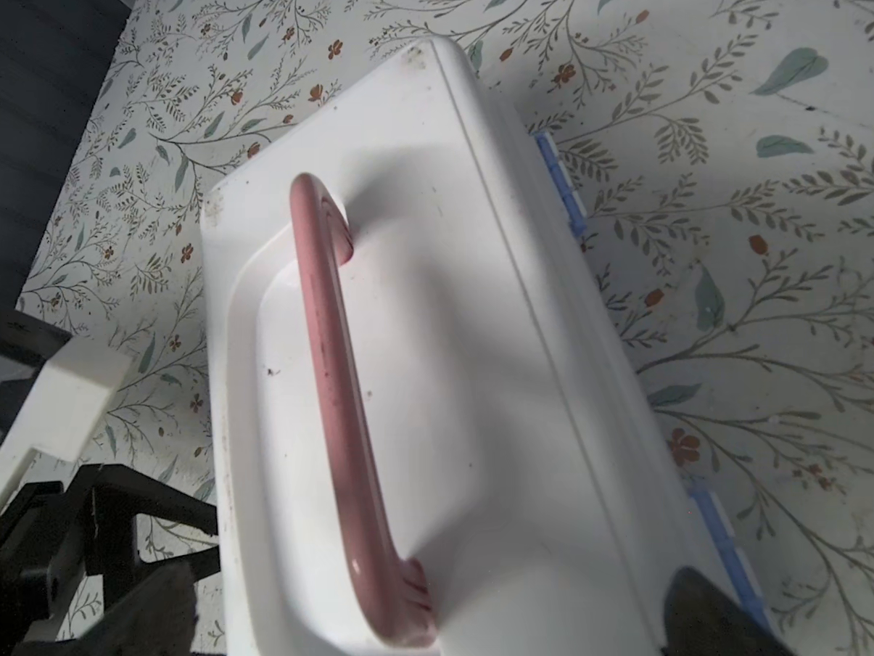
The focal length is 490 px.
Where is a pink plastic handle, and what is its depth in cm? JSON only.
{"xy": [389, 580], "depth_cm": 10.5}
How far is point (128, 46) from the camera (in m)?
0.613
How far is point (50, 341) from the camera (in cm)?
15.6
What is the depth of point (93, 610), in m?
0.374
